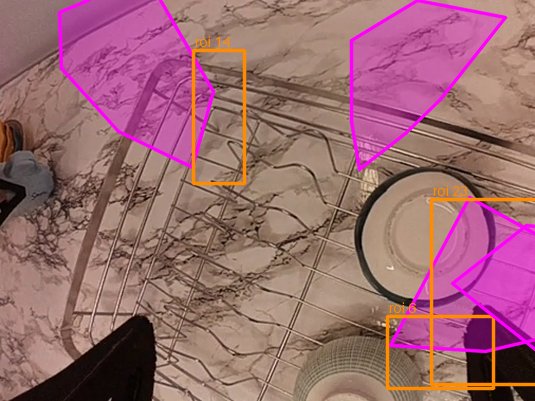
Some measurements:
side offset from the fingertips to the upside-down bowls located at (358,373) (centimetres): 3.9 right
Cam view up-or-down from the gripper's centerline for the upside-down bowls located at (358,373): down
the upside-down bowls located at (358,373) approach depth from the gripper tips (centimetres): 7.9
